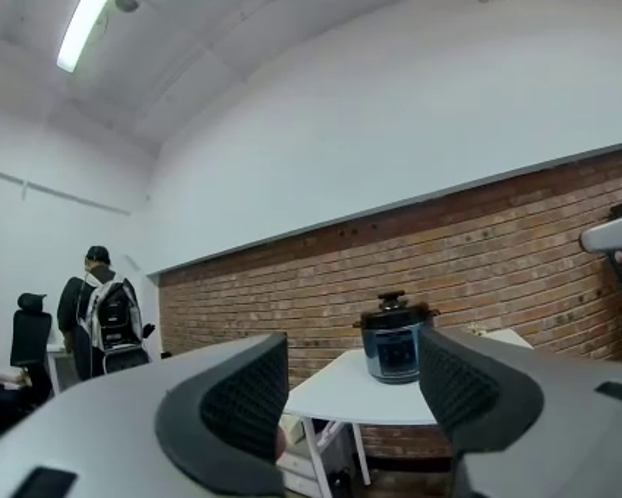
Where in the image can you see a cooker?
(x=391, y=346)

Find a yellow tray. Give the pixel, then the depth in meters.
No yellow tray in view, so I can't say.

